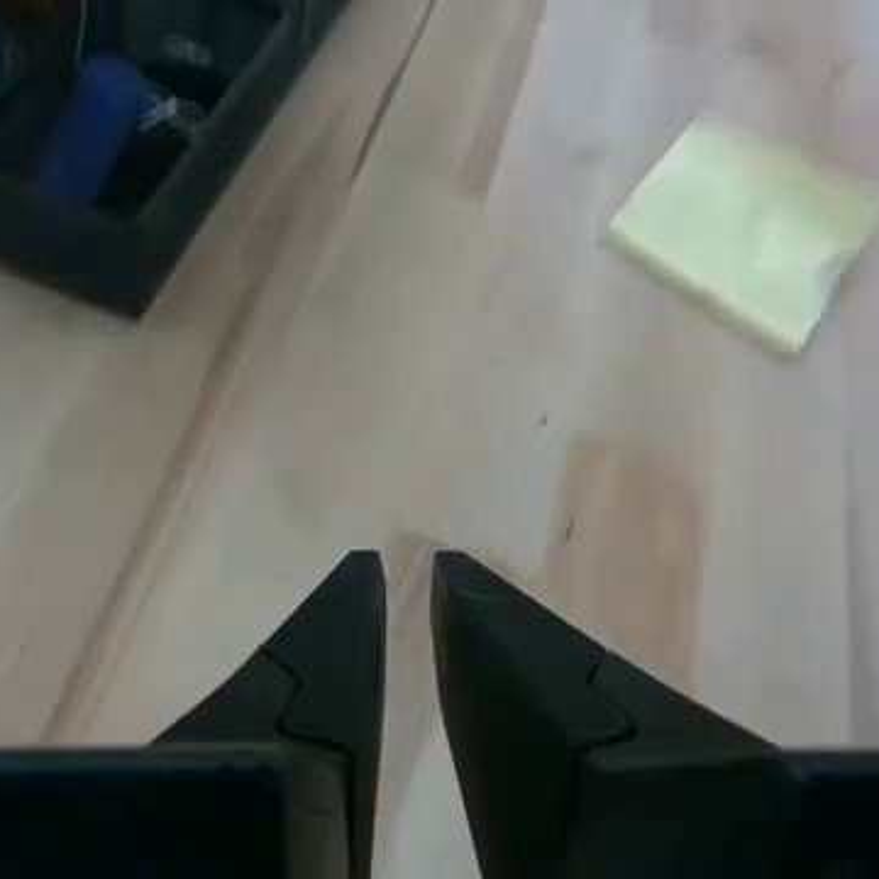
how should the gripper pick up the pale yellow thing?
pinch it gently by an edge
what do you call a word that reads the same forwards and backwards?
it's called a palindrome.
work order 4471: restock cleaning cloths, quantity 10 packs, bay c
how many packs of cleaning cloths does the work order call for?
it calls for 10 packs.
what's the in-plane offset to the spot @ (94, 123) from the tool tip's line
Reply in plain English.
Move 7.8 cm to the left and 6.5 cm up to align with the spot @ (94, 123).
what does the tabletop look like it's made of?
light wood planks
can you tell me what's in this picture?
a black gripper points at a wooden surface with a folded pale yellow square on the right and a dark bin holding a blue object and some black ones at the top left.
